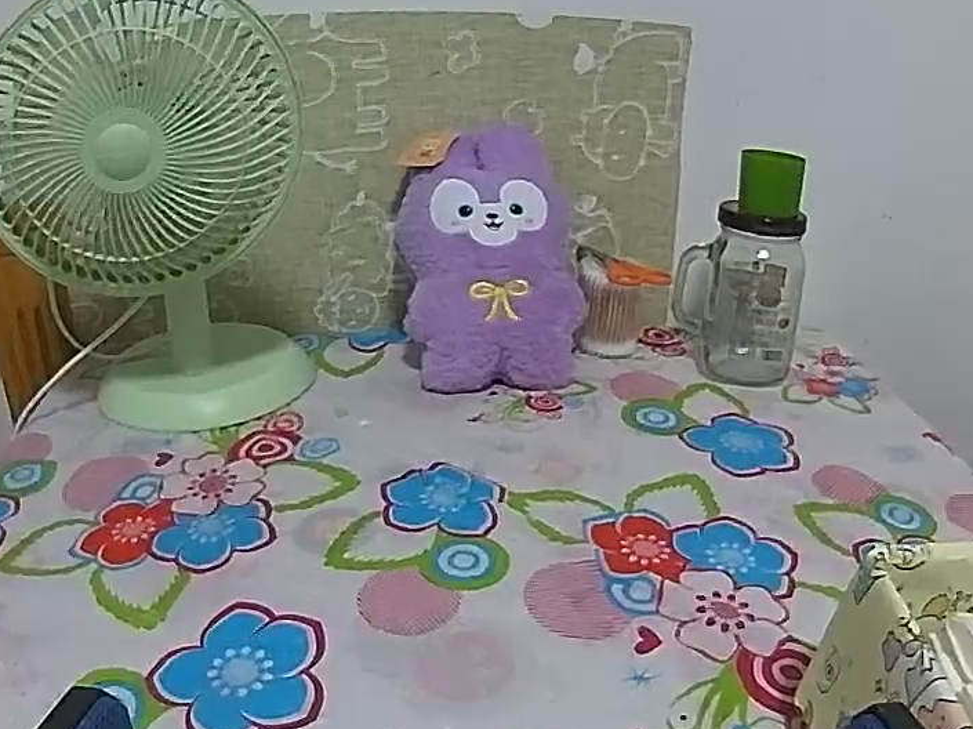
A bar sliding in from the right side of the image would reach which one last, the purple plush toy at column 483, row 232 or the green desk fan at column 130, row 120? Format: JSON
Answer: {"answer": "the green desk fan"}
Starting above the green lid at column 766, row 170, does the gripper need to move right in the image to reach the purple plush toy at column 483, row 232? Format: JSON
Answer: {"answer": "no"}
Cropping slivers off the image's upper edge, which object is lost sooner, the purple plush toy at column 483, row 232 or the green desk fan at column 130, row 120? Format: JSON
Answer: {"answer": "the green desk fan"}
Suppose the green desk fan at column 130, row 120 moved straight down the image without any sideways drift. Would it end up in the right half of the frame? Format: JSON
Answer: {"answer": "no"}
